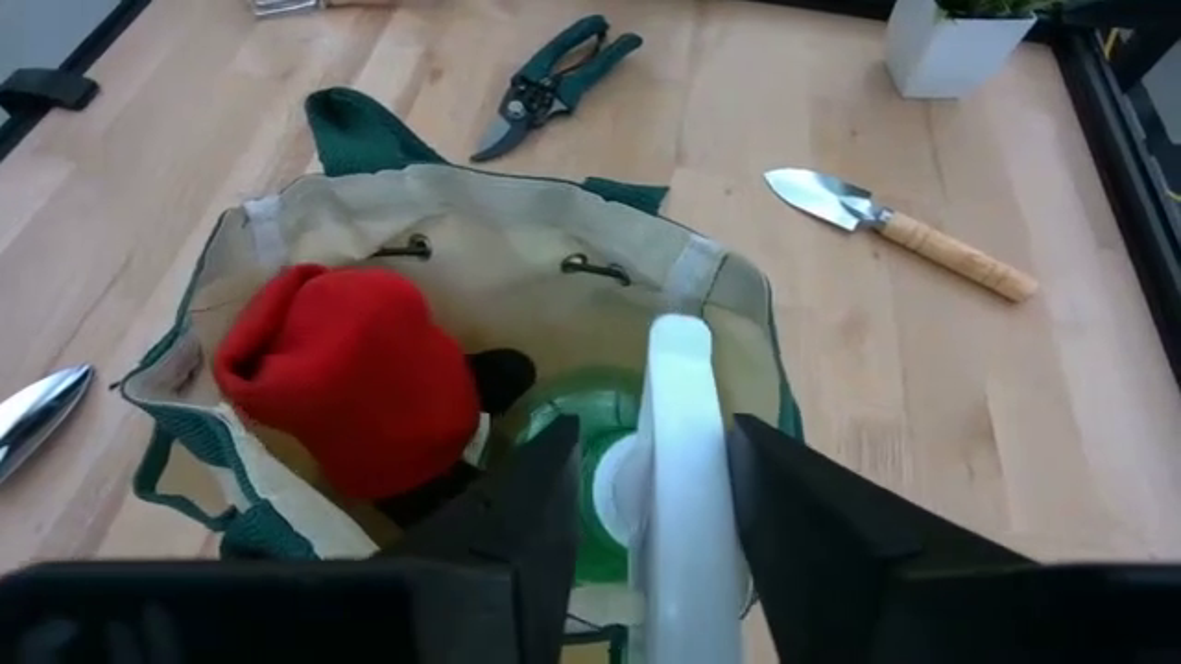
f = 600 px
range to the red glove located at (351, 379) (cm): 17
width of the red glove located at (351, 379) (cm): 8
